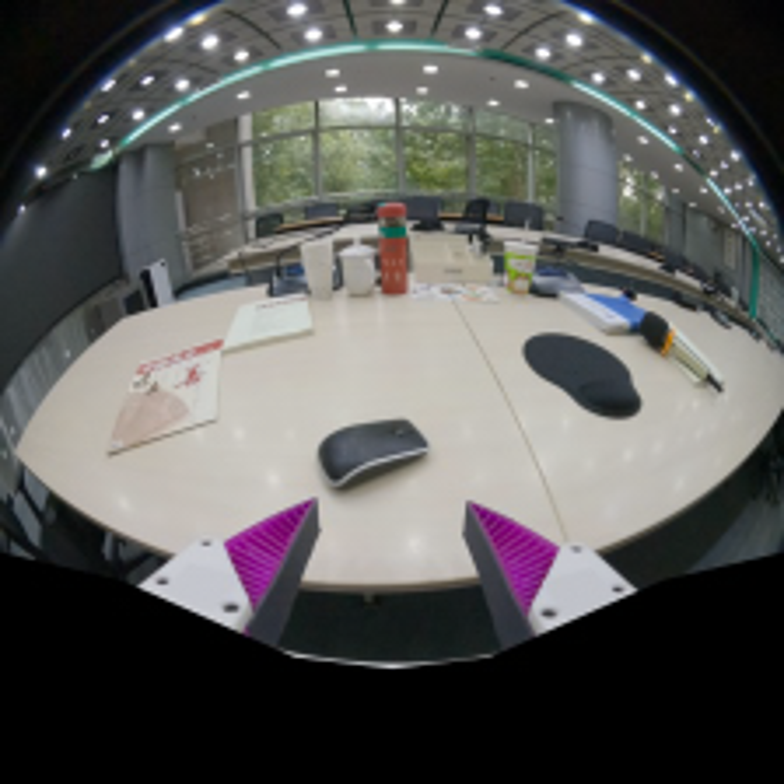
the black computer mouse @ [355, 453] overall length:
98 millimetres
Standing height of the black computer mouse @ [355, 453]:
27 millimetres
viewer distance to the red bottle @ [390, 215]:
599 millimetres
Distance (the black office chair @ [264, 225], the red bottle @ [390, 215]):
4454 millimetres
